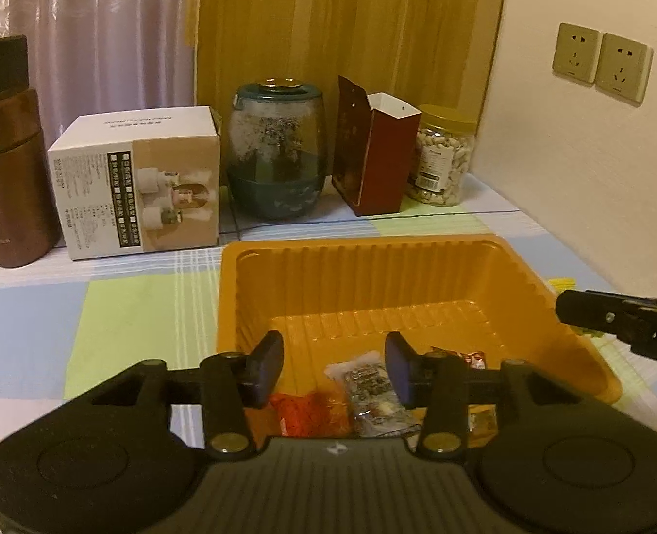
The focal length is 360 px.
Taking depth into account, the white carton at pixel (137, 181) and the spot at pixel (560, 362) are 0.417 m apart.
In the real scene, the open dark red box at pixel (375, 152) and the orange ribbed plastic tray at pixel (395, 268) are separated by 0.173 m, point to point.
The camera is separated from the orange-red packet at pixel (307, 410) by 0.223 m.
Along the camera's viewing axis, the white carton at pixel (137, 181) is 0.318 m out.
The camera is separated from the nut jar at pixel (443, 157) by 0.480 m.
Measured in 3D, the distance from the orange-red packet at pixel (307, 410) to the nut jar at pixel (443, 157) is 0.398 m.
In this image, the depth of the orange ribbed plastic tray at pixel (395, 268) is roughly 0.325 m.
Comparing how far the spot at pixel (359, 146) and the spot at pixel (102, 258) are from the camera, the nearer is the spot at pixel (102, 258).
